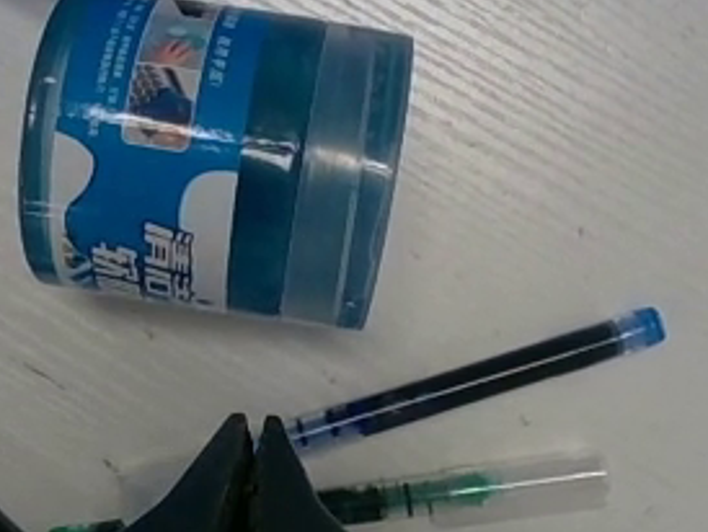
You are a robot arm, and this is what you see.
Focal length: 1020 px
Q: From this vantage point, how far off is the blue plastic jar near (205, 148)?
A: That's 18.7 cm.
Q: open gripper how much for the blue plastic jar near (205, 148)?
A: Around 6.9 cm across.
